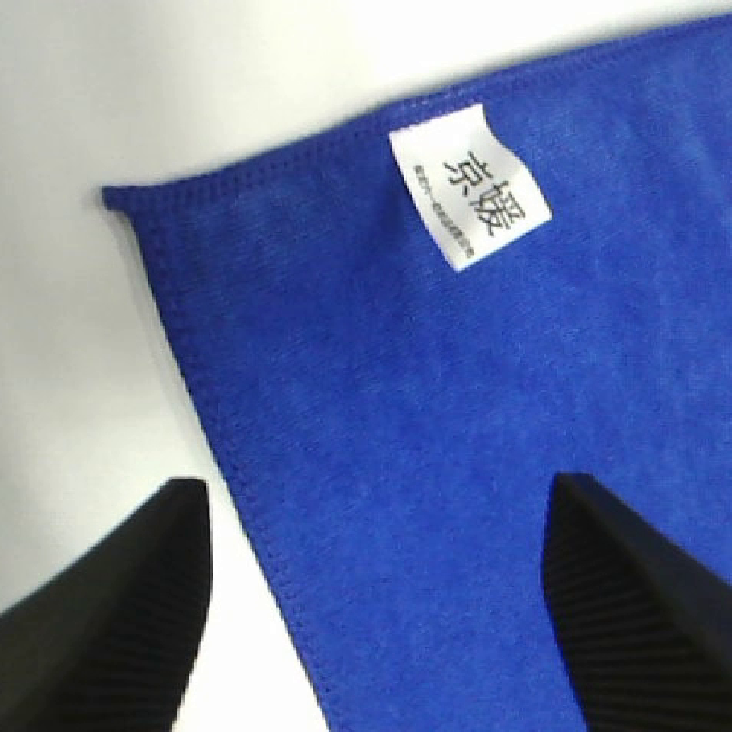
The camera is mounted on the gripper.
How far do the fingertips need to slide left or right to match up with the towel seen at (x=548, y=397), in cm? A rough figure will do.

Right 5 cm

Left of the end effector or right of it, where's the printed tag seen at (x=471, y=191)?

Right

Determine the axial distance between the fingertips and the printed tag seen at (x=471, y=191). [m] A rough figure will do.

Around 0.07 m

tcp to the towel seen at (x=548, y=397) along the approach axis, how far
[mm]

Around 82 mm

